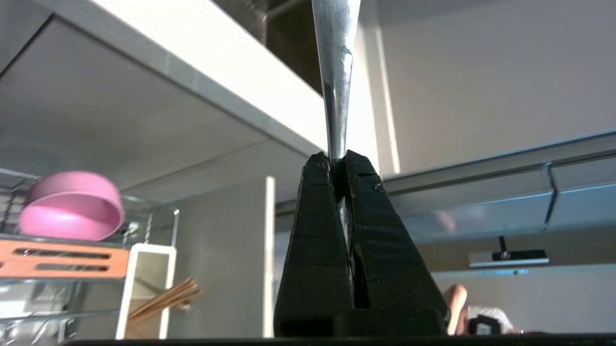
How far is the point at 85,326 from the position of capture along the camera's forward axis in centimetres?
55.0

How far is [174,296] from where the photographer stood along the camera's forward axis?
530 millimetres

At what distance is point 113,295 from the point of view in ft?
1.729

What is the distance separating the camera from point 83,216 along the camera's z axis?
48.8cm

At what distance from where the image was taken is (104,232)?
1.646ft

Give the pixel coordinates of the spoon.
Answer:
(336, 72)

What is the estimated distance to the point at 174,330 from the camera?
1.785ft
